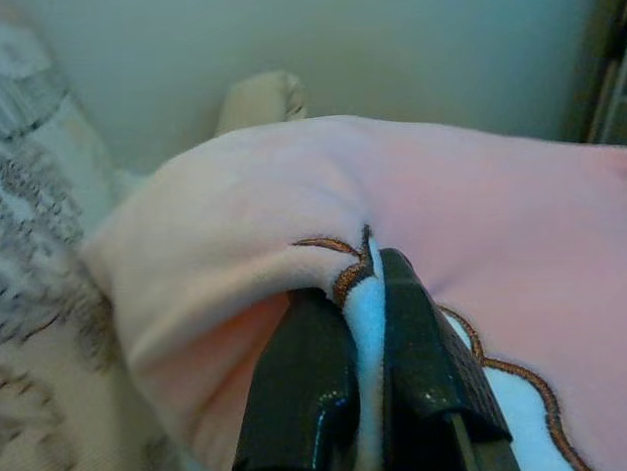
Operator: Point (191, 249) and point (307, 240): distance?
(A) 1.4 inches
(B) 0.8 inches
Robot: A
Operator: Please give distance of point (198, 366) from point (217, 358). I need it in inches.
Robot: 0.3 inches
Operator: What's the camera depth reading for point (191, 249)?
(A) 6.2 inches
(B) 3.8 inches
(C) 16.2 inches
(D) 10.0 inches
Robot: B
